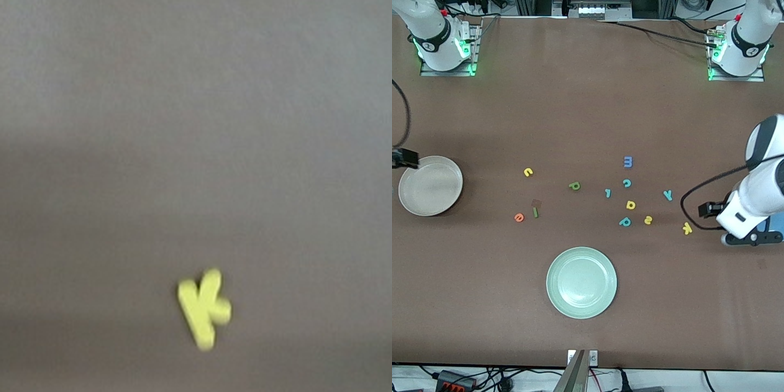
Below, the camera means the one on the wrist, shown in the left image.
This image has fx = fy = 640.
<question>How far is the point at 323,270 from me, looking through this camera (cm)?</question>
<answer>31.8</answer>
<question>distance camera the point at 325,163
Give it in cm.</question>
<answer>31.1</answer>
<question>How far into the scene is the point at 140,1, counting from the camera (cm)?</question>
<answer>29.2</answer>
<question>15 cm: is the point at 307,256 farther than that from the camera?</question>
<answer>Yes</answer>
